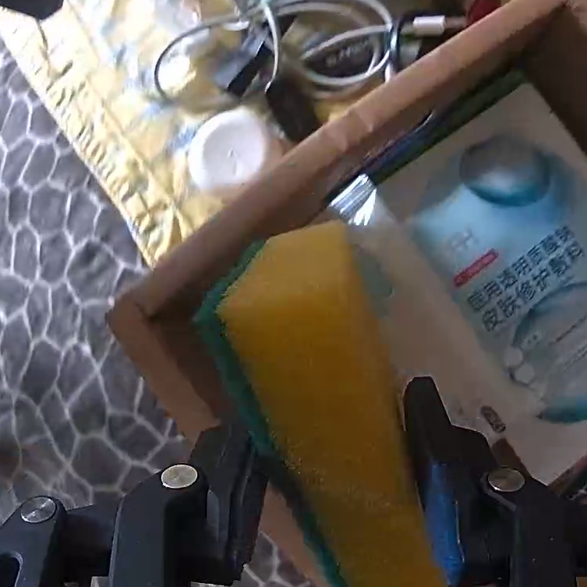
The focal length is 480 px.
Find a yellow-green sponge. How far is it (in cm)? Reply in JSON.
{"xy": [288, 327], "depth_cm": 8.5}
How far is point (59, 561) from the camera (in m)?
0.06
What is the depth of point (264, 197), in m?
0.15
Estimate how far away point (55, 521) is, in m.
0.06
